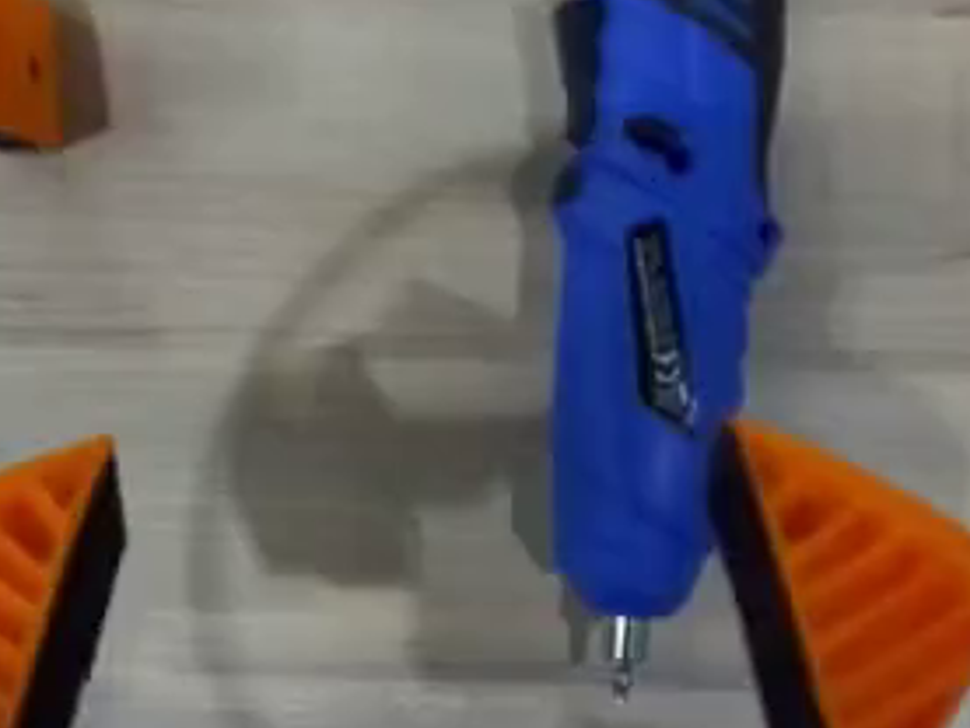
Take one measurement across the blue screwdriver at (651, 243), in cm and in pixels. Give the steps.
Real size ~ 5.3 cm
Endpoints: (563, 243), (777, 245)
Apparent size = sqrt((777 - 563)**2 + (245 - 243)**2) = 214 px
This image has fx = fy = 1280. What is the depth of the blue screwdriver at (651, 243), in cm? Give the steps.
Distance from the camera = focal length * real size / apparent size = 1280 * 5.3 / 214 = 31.7 cm
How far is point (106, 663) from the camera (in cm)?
36.1
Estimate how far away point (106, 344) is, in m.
0.35
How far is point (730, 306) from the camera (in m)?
0.31
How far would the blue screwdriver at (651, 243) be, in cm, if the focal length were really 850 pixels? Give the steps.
Distance from the camera = focal length * real size / apparent size = 850 * 5.3 / 214 = 21.1 cm
